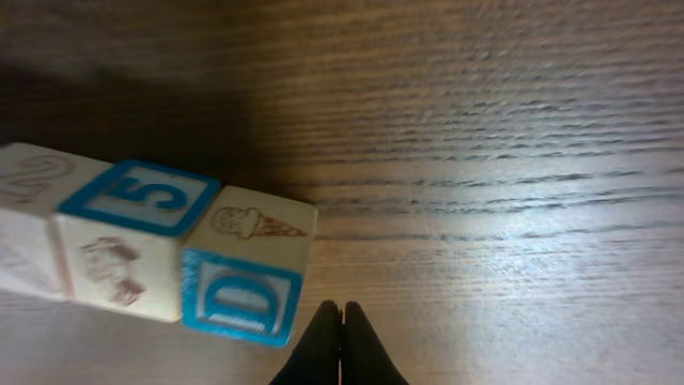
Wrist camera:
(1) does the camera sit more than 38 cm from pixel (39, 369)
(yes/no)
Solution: No.
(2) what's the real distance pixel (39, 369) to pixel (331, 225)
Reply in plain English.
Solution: Pixel (331, 225) lies at a distance from pixel (39, 369) of about 17.0 cm.
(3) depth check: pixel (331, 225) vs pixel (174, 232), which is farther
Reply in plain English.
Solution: Seen from the camera, of pixel (331, 225) and pixel (174, 232) the further one is pixel (331, 225).
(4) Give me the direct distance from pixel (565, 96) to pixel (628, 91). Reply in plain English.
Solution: Straight-line distance, pixel (565, 96) to pixel (628, 91): 1.5 cm.
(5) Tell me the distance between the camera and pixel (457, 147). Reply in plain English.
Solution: The camera's distance to pixel (457, 147) comes out to 9.8 cm.
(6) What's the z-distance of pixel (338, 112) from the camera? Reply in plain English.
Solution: From the viewpoint of this photo, pixel (338, 112) is 9.4 cm away.
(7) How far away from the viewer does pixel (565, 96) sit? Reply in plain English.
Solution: Seen from the camera, pixel (565, 96) lies at a depth of 8.9 cm.
